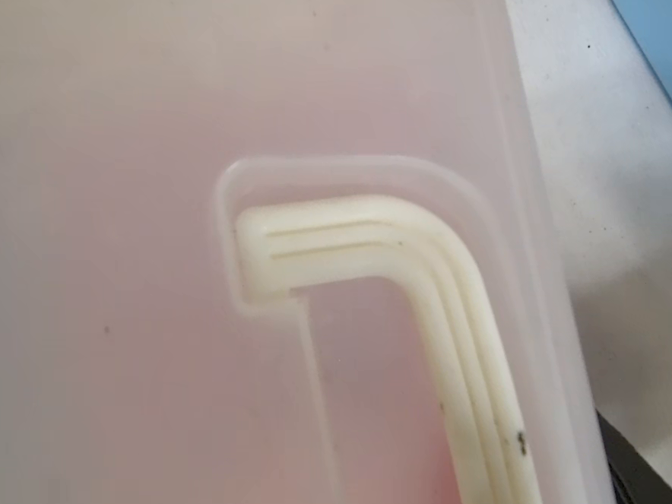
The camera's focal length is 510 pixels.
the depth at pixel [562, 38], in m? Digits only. 0.269
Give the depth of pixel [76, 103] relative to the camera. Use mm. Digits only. 116
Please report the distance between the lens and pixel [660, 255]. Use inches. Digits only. 10.2
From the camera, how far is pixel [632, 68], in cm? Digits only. 27.2
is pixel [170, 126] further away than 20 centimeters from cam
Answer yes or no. No
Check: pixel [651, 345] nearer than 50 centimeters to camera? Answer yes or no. Yes
